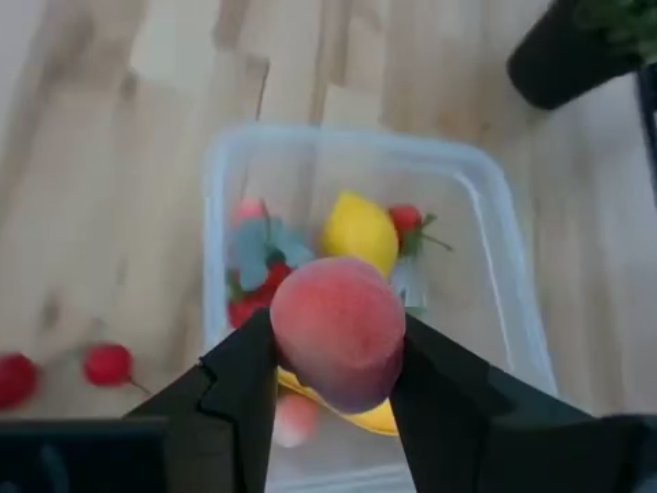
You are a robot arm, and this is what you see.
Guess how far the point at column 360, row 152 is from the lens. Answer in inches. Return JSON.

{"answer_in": 12.5}

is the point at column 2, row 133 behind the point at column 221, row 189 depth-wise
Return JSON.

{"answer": true}

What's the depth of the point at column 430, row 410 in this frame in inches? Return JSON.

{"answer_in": 3.1}

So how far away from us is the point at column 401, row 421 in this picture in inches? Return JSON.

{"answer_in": 3.6}

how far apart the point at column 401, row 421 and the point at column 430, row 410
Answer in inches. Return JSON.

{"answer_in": 0.6}

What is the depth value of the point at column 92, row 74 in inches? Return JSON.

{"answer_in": 10.2}

